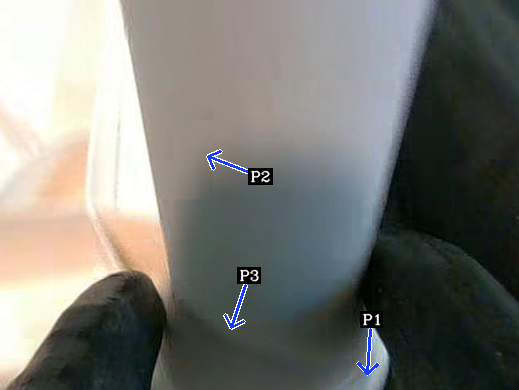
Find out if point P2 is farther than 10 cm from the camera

no

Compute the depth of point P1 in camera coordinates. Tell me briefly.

In this image, the depth of point P1 is roughly 10.2 cm.

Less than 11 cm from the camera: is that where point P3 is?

yes

